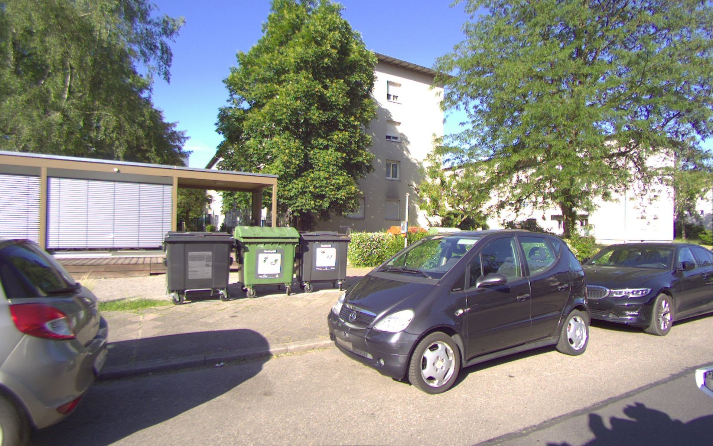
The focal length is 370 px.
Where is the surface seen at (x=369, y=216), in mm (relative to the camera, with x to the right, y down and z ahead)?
(710, -651, 25826)

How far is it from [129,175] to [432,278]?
10.4m

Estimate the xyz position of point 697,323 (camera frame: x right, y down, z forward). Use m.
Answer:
(5.91, 1.65, 6.38)

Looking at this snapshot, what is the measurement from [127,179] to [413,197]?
20.2m

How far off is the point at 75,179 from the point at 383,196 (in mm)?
18945

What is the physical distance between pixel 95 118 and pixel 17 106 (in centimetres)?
550

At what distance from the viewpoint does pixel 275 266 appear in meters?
7.72

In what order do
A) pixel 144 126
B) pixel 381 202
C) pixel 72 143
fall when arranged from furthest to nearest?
1. pixel 381 202
2. pixel 144 126
3. pixel 72 143

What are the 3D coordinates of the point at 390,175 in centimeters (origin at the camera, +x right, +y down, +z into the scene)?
(233, -355, 2710)

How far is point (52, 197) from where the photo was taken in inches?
390

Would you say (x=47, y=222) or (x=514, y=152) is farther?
(x=514, y=152)

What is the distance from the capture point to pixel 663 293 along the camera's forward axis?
6.00 metres

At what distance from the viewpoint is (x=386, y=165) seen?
1060 inches

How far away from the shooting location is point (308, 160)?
59.6 feet

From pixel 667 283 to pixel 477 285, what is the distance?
4231mm

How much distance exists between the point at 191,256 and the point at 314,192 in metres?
12.0

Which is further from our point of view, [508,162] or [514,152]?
[508,162]

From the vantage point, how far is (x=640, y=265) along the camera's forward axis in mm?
6377

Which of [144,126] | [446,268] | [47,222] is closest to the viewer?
[446,268]

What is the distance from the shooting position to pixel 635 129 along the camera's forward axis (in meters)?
13.6

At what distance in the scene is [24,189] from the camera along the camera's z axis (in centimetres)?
957

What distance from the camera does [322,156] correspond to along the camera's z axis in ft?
59.3
